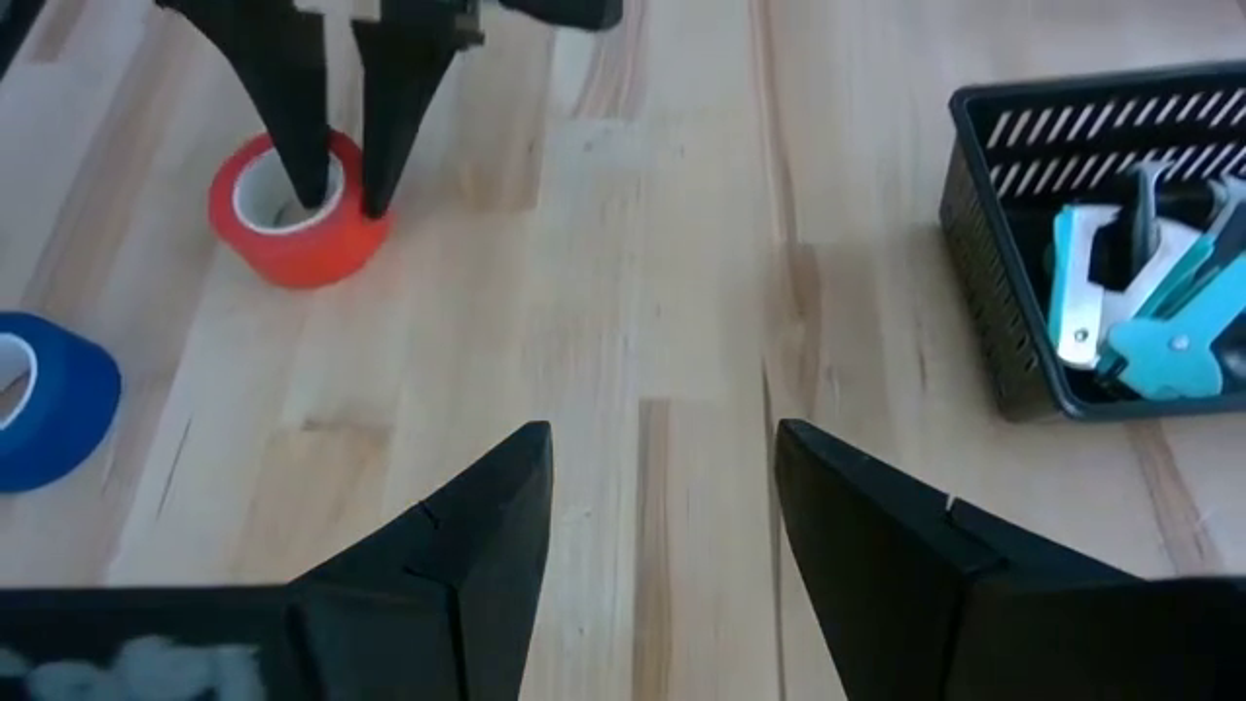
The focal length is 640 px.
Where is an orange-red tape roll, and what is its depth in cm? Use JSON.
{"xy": [304, 254], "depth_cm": 23.8}
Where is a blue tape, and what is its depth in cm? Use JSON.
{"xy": [59, 421], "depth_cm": 21.4}
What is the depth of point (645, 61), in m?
0.288
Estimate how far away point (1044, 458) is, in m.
0.208
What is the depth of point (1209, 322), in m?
0.188
